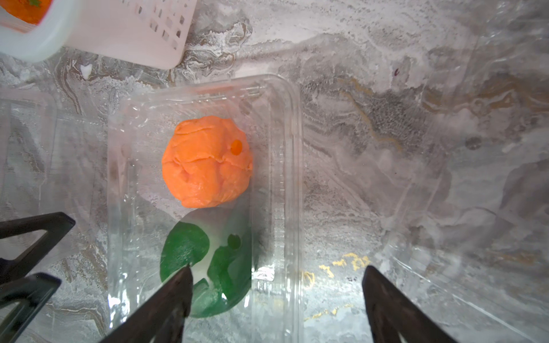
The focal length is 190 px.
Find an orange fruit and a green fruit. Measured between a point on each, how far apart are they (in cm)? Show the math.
Orange fruit: at (208, 163), depth ~ 12.3 cm
Green fruit: at (180, 249), depth ~ 13.0 cm
Difference in the image plane ~ 5.8 cm
Depth difference = 13.0 - 12.3 = 0.7 cm
Total distance = sqrt(difference in the image plane**2 + depth difference**2) = sqrt(5.8**2 + 0.7**2) = 5.8 cm
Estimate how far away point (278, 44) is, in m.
0.17
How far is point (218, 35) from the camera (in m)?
0.19
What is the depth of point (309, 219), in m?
0.16
